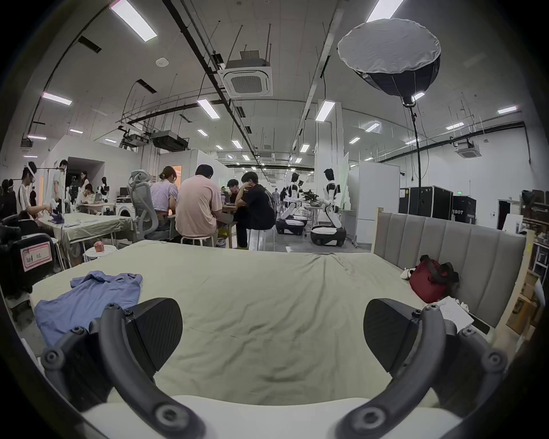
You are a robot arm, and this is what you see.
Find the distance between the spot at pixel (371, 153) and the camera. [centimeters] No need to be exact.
672 cm
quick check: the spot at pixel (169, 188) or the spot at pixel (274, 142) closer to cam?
The spot at pixel (169, 188)
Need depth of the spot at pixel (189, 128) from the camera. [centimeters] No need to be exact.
636 cm
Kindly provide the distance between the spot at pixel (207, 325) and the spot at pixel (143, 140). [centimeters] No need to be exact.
802 cm
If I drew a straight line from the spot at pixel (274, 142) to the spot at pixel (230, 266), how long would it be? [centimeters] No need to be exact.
829 cm
